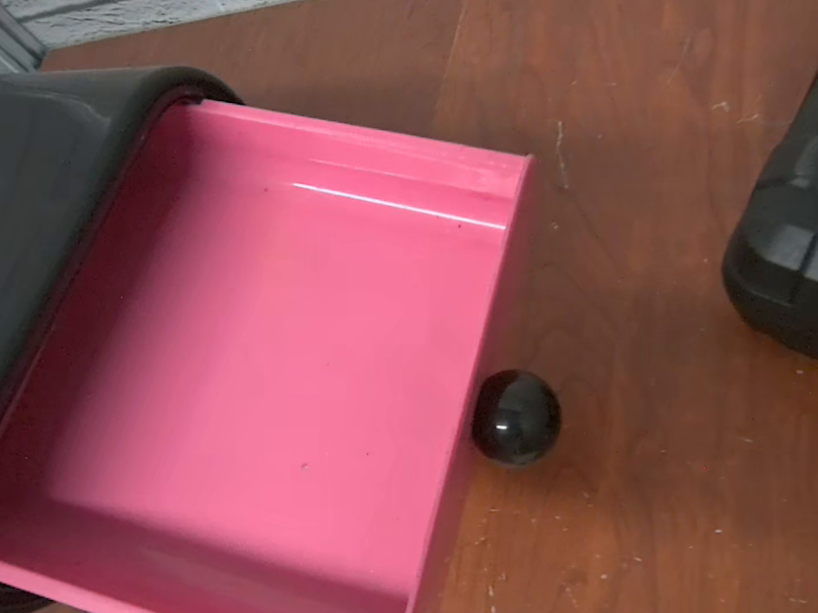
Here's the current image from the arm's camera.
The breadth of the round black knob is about 2.7 cm.
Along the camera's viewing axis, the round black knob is 18.1 cm out.
